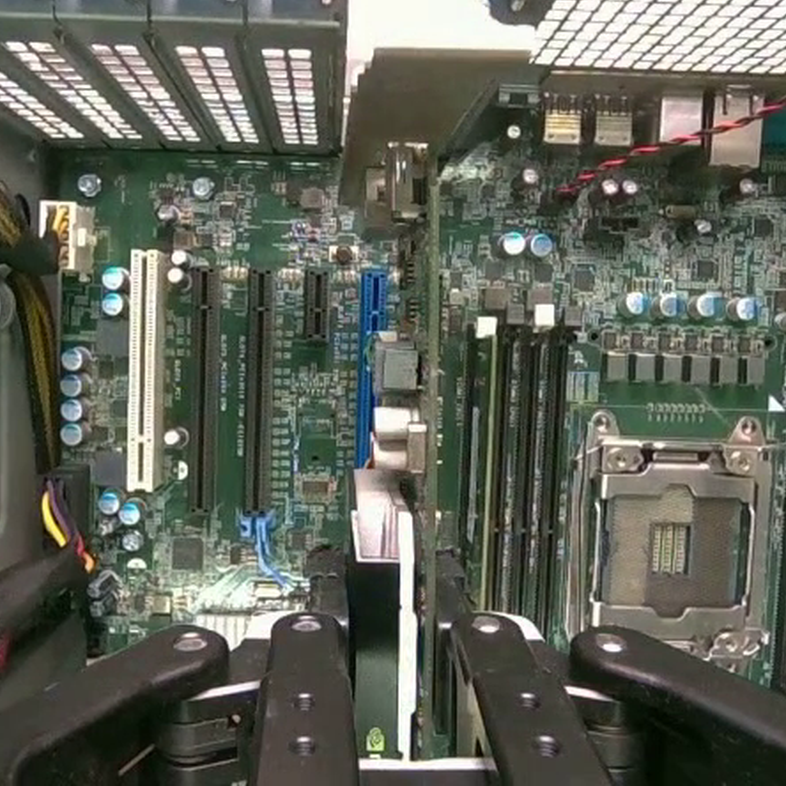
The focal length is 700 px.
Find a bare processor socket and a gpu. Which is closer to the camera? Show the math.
Bare processor socket: pixel (671, 547), depth ≈ 25.8 cm
Gpu: pixel (388, 627), depth ≈ 12.2 cm
Depths: 12.2 < 25.8
Closer to the camera: gpu
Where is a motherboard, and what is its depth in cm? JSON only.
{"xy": [662, 273], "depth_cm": 25.6}
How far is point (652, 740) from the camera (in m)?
0.097
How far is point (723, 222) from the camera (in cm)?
25.6
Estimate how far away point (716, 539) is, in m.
0.259
